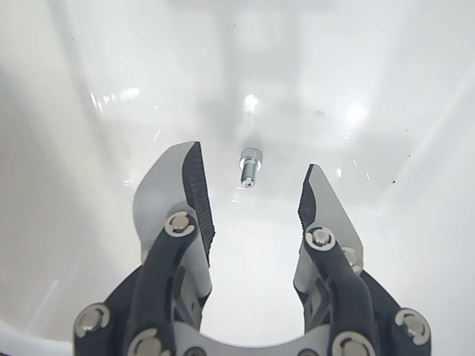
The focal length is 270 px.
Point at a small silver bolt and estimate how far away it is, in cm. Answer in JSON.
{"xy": [250, 166], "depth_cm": 14.2}
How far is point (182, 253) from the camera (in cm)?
7.9
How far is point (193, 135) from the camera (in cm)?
14.4
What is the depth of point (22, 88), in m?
0.134
